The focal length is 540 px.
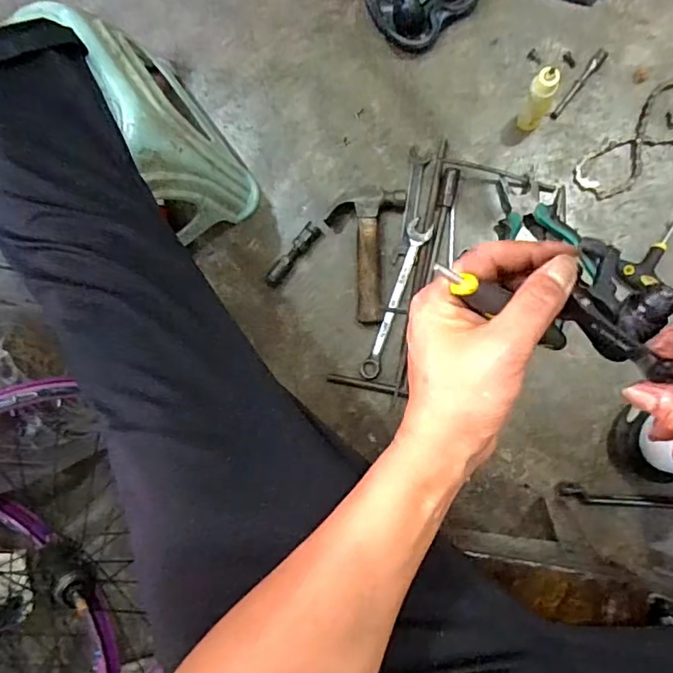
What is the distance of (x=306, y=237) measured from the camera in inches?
28.09

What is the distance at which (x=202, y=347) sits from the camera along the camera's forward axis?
414 mm

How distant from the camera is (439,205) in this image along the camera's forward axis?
69.4cm

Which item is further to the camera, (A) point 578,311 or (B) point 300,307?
(B) point 300,307

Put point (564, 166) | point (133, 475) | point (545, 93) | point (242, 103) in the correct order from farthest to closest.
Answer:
point (242, 103), point (564, 166), point (545, 93), point (133, 475)

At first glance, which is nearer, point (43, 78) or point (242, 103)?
point (43, 78)

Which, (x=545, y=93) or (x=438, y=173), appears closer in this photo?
(x=545, y=93)

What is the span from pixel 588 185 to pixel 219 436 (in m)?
0.559

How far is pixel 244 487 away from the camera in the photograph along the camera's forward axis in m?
0.394

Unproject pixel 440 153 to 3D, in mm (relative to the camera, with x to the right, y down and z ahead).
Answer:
(135, -237, 699)

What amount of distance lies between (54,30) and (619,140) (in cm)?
64.1

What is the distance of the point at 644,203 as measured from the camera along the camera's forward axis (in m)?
0.670

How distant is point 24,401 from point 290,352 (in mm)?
316

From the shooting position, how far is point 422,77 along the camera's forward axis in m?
0.717

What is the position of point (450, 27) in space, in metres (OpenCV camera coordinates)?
(0.150, -0.404, 0.705)

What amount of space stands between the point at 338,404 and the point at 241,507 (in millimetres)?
322

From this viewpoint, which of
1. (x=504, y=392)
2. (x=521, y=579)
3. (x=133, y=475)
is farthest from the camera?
(x=521, y=579)

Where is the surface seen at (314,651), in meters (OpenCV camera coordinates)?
(-0.011, 0.156, 0.267)

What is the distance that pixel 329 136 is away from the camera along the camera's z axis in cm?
73.5

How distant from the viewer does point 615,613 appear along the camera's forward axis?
407mm

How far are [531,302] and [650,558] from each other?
1.771 ft

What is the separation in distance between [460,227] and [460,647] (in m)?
0.498

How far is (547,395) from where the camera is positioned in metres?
0.662
